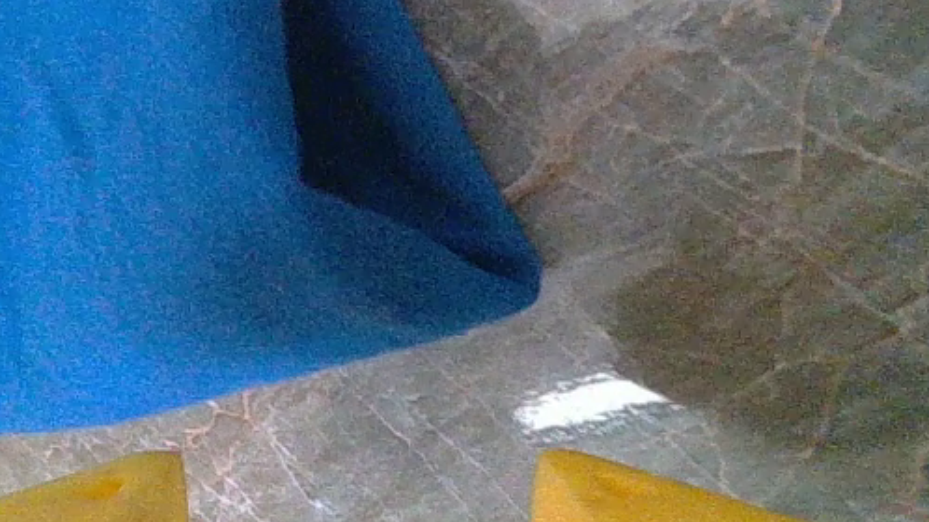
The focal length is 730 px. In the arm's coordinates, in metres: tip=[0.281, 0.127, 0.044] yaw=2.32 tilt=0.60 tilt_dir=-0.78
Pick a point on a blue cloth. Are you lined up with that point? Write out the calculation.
Blue cloth: pixel (110, 142)
Where the gripper would land, going straight down: (463, 363)
Error right in the image: about -0.065 m
Error up in the image: about 0.027 m
Image right, in the arm's axes = (cos(yaw), sin(yaw)) = (cos(2.32), sin(2.32)) = (-0.681, 0.732)
Image up, in the arm's axes = (-sin(yaw), cos(yaw)) = (-0.732, -0.681)
Move = error right * image right + error up * image up = -0.065 * (-0.681, 0.732) + 0.027 * (-0.732, -0.681) = (0.025, -0.066) m
Target = tip + move = (0.281, 0.127) + (0.025, -0.066) = (0.306, 0.061) m
Length of the move = sqrt(0.025^2 + (-0.066)^2) = 0.071 m
Lined up (within 0.02 m)? 0.071 >= 0.02, so no
